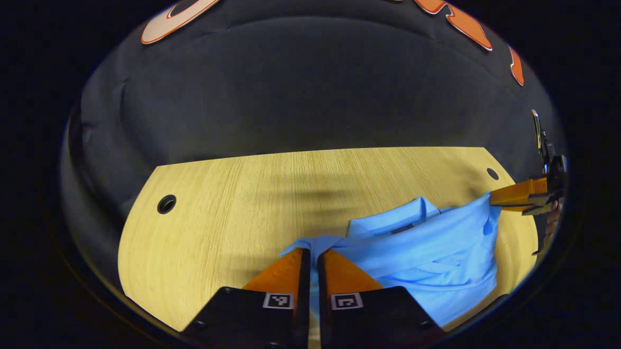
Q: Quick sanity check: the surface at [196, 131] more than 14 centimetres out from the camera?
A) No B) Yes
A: B
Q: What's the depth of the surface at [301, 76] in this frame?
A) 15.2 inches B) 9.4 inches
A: B
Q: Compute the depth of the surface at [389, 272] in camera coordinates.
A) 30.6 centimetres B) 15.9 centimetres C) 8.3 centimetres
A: B
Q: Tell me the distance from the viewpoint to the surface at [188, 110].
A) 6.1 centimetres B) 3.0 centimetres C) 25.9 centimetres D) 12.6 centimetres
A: C
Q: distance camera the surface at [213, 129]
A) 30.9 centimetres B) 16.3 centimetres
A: A
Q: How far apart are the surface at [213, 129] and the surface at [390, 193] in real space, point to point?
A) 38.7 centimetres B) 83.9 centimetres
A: A
